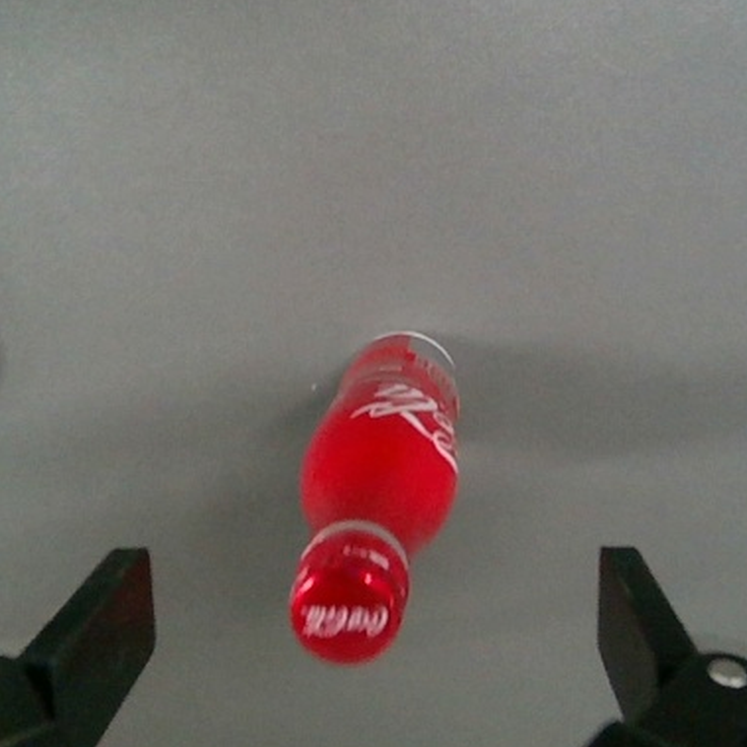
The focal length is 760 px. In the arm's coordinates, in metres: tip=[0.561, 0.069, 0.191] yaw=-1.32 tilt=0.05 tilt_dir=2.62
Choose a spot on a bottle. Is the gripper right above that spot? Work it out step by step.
Bottle: at (377, 468)
Where the gripper would land: (389, 451)
Offset right in the picture ≈ -0.004 m
Offset up in the picture ≈ -0.002 m
Picture right, in the arm's axes = (cos(yaw), sin(yaw)) = (cos(-1.32), sin(-1.32)) = (0.248, -0.969)
Picture up, in the arm's axes = (-sin(yaw), cos(yaw)) = (0.969, 0.248)
Move = offset right · picture right + offset up · picture up = -0.004 · (0.248, -0.969) + (-0.002) · (0.969, 0.248) = (-0.003, 0.003) m
Target = tip + move = (0.561, 0.069) + (-0.003, 0.003) = (0.558, 0.072) m
Length of the move = √((-0.003)² + 0.003²) = 0.004 m
Lined up (within 0.02 m)? 0.004 < 0.02, so yes
